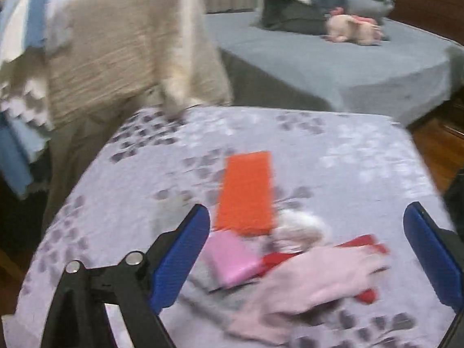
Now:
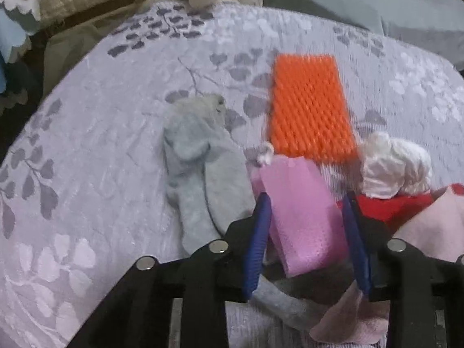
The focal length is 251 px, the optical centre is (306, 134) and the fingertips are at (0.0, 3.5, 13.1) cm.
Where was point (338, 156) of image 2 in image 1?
[260, 228]
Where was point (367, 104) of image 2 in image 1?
[299, 182]
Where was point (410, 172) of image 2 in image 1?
[307, 234]
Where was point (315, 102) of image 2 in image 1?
[249, 191]
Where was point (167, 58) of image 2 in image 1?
[153, 163]
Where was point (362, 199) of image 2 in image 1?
[271, 255]
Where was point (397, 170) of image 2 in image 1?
[297, 234]
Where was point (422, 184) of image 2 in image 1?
[322, 240]
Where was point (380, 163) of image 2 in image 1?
[284, 231]
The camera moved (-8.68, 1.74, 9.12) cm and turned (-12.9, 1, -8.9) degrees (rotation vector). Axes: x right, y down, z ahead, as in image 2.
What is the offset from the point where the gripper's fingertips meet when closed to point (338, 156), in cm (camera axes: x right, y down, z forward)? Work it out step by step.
In image 1: (260, 228)
Lens distortion: small
With the camera's turn undone = (260, 228) rotated by (12.9, -1, 8.9) degrees = (249, 160)
Disparity in x = 249 − 338 = -89 px
Pixels from centre = 249 − 306 = -57 px
Depth = (focal length × move right − pixels from centre × move ahead) ÷ disparity = (251 × (-8.68) − (-57) × 9.12) ÷ (-89) = (-2178.68 − (-519.84)) ÷ (-89) = -1658.84 ÷ (-89) = 18.6 cm
Right of the camera = (x − centre x) × depth ÷ focal length = (338 − 306) × 18.6 ÷ 251 = 2.4 cm
Down from the camera = (y − centre y) × depth ÷ focal length = (156 − 134) × 18.6 ÷ 251 = 1.6 cm
From the fingertips = (right, down, depth) − fingertips = (2.4, 1.6, 18.6) − (0.0, 3.5, 13.1) = (2.4, -1.9, 5.5) cm
Between the fingers? no
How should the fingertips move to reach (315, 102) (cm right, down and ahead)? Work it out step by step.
In image 1: (249, 191)
Lens distortion: small
With the camera's turn undone = (249, 191) rotated by (12.9, -1, 8.9) degrees = (242, 124)
Disparity in x = 242 − 315 = -73 px
Pixels from centre = 242 − 306 = -64 px
Depth = (focal length × move right − pixels from centre × move ahead) ÷ disparity = (251 × (-8.68) − (-64) × 9.12) ÷ (-73) = (-2178.68 − (-583.68)) ÷ (-73) = -1595 ÷ (-73) = 21.8 cm
Right of the camera = (x − centre x) × depth ÷ focal length = (315 − 306) × 21.8 ÷ 251 = 0.8 cm
Down from the camera = (y − centre y) × depth ÷ focal length = (102 − 134) × 21.8 ÷ 251 = -2.8 cm
From the fingertips = (right, down, depth) − fingertips = (0.8, -2.8, 21.8) − (0.0, 3.5, 13.1) = (0.8, -6.3, 8.7) cm
Between the fingers? no
